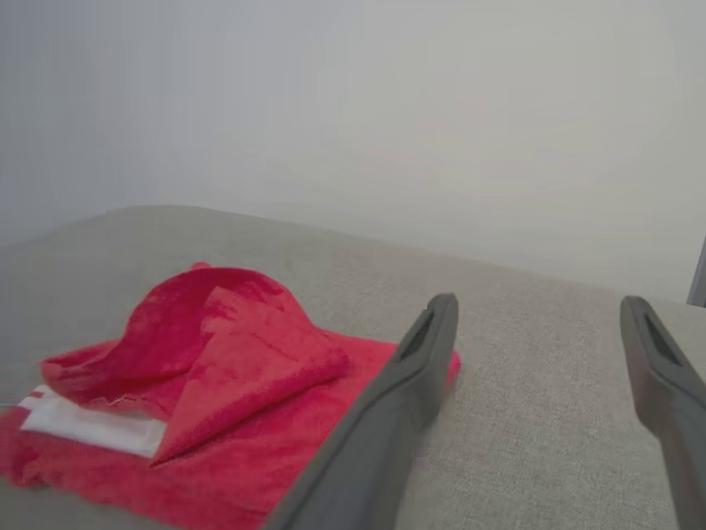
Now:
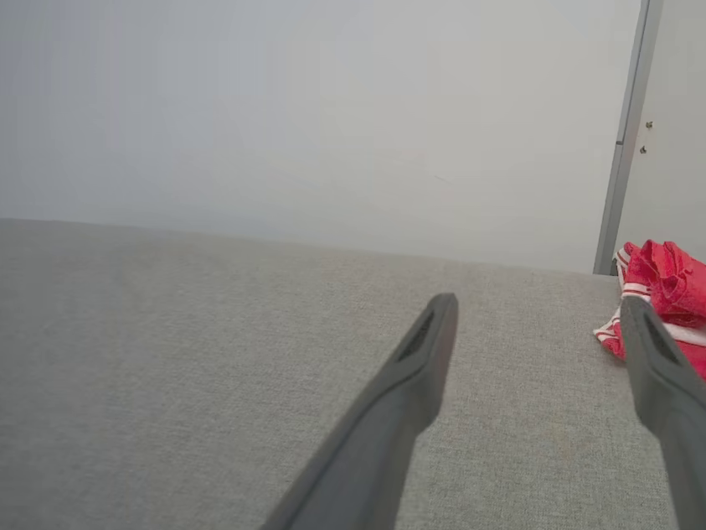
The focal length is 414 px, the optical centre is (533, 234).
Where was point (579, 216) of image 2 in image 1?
[676, 245]
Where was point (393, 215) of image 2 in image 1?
[497, 228]
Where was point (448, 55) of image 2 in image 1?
[564, 85]
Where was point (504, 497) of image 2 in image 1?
[599, 501]
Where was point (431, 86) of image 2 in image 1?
[546, 112]
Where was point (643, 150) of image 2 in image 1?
out of view
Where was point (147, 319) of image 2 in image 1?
[308, 299]
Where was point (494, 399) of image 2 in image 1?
[592, 411]
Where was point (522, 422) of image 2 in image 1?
[617, 436]
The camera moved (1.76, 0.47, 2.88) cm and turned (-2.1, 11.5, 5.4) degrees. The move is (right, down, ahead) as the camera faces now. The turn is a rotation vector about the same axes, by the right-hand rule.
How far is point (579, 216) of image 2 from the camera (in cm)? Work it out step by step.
Match in image 1: (676, 245)
Lens distortion: small
Without the rotation = (676, 245) rotated by (2.1, -11.5, -5.4) degrees = (588, 221)
Disparity in x = 588 - 579 = 9 px, too small to triangulate
Depth by eye ~ 61.2 cm
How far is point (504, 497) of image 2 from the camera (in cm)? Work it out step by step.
Match in image 1: (599, 501)
Lens distortion: small
Without the rotation = (599, 501) rotated by (2.1, -11.5, -5.4) degrees = (538, 472)
Disparity in x = 538 - 504 = 34 px
Pixels from centre = 538 - 533 = 5 px
Depth = (focal length * move right - pixels from centre * move ahead) / disparity = (414 * 1.76 - 5 * 2.88) / 34 = (728.64 - 14.4) / 34 = 714.24 / 34 = 21.0 cm
